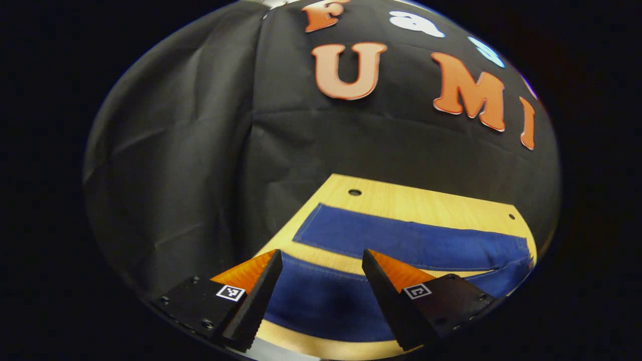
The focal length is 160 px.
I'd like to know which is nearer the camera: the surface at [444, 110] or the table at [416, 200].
the surface at [444, 110]
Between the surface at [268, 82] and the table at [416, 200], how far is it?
approximately 913 mm
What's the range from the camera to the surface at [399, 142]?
approximately 590 mm
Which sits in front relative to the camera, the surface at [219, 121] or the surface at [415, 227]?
the surface at [415, 227]
